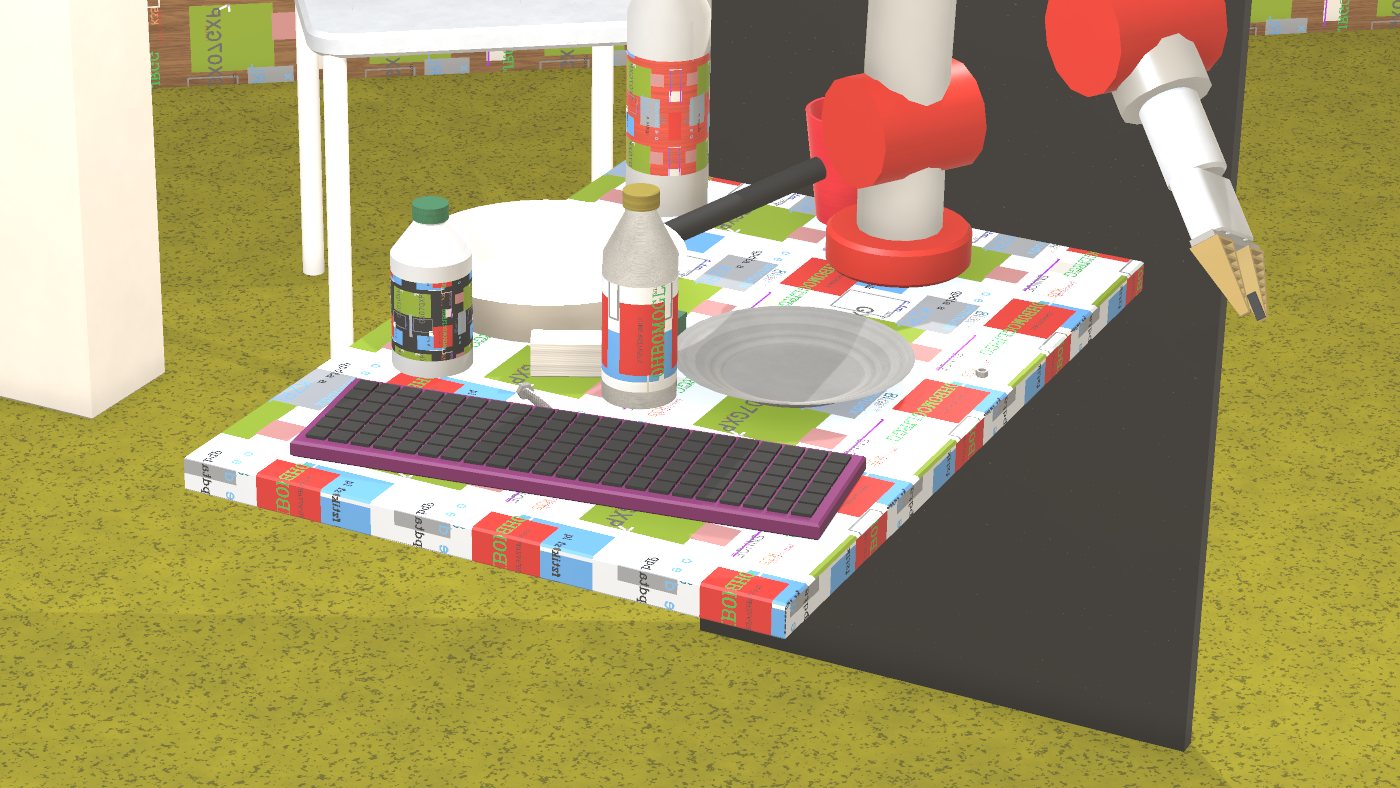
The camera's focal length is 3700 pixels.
Work out how far the block at pixel (566, 353) is from the camera's viewpoint. In centimetres, please. Leave out the unit.
305
Depth to the bolt at pixel (530, 395), please. In centimetres, please. Leave out the unit.
300
How far does the camera sit from the bottle at pixel (431, 295) (centimetres)? Leave out the unit.
302
